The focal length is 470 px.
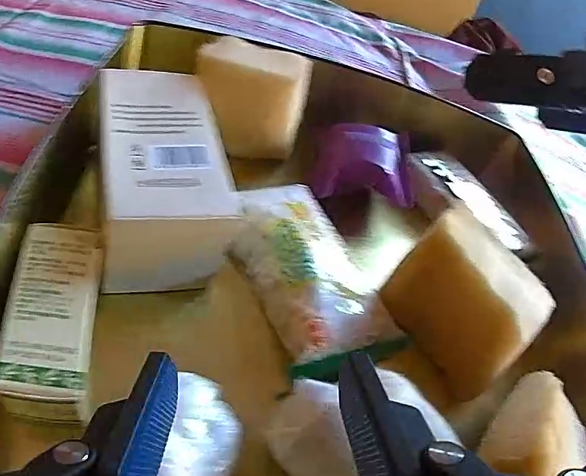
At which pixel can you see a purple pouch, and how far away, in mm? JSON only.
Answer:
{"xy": [359, 159], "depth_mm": 251}

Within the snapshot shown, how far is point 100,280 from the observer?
17.9 centimetres

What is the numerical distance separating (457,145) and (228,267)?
0.635ft

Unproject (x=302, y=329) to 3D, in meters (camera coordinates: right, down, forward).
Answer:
(0.004, 0.036, 0.182)

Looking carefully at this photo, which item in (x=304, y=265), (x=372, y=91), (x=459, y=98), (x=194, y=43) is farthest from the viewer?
(x=459, y=98)

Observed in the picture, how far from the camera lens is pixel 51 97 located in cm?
26.1

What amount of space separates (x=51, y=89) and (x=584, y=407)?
36.7cm

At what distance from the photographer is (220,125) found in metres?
0.249

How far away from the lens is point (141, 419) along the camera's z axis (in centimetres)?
8.7

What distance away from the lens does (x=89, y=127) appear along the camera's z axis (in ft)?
0.698

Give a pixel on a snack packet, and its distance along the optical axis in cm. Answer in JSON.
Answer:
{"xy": [306, 272], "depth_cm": 19.4}

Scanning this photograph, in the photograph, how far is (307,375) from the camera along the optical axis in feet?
0.582

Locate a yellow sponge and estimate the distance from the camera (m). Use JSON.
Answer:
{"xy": [257, 98], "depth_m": 0.234}

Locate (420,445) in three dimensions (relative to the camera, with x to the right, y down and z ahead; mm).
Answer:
(26, 40, 83)

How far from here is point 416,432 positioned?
87 mm

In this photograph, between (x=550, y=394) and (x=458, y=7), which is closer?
(x=550, y=394)

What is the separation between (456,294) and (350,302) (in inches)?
1.82

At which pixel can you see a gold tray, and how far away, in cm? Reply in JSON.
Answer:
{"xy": [560, 249], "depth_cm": 24.5}

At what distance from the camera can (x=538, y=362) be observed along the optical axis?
9.33 inches

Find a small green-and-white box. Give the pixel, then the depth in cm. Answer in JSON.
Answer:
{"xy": [48, 318], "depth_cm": 14.1}

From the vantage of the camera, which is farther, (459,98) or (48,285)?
(459,98)

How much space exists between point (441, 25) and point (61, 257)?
99.0cm

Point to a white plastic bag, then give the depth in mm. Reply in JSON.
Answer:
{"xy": [192, 462], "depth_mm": 127}
